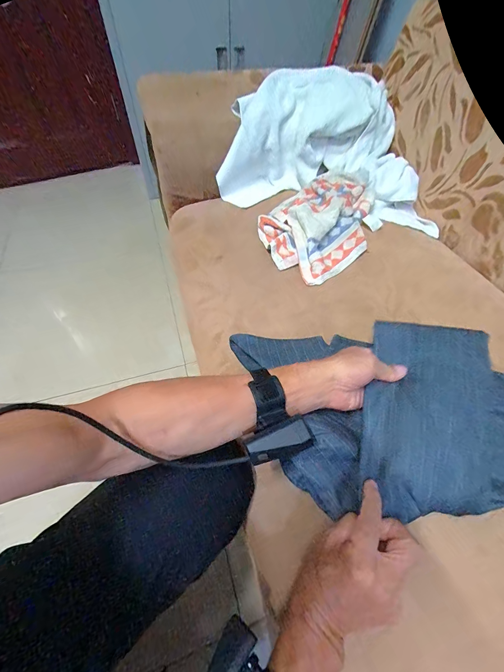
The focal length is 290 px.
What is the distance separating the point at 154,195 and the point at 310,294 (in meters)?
1.401

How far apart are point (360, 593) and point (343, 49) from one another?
1.482 metres

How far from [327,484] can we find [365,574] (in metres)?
0.092

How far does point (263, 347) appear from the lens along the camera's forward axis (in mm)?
462

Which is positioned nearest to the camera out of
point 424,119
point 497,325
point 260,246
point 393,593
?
point 393,593

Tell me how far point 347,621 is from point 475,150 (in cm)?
86.4

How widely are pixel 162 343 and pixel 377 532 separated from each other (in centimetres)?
86.4

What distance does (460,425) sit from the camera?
34.4cm

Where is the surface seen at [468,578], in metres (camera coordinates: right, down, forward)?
(0.237, 0.266, 0.319)

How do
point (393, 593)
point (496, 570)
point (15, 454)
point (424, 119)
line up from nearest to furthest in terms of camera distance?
1. point (15, 454)
2. point (393, 593)
3. point (496, 570)
4. point (424, 119)

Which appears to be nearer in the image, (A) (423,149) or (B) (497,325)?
(B) (497,325)

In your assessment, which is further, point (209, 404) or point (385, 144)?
point (385, 144)

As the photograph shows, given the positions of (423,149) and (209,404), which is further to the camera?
(423,149)

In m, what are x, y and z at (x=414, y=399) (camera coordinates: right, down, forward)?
(0.203, 0.079, 0.363)

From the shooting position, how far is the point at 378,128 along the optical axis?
764mm

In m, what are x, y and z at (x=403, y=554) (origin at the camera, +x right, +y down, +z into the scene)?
(0.144, 0.208, 0.277)

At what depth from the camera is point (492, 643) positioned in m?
0.289

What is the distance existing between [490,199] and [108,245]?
3.792 feet

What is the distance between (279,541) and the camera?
1.238ft

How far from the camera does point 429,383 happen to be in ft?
1.205

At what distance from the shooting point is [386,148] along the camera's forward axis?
2.629 feet

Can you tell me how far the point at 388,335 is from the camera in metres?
0.406

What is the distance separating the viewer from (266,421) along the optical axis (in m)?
0.323
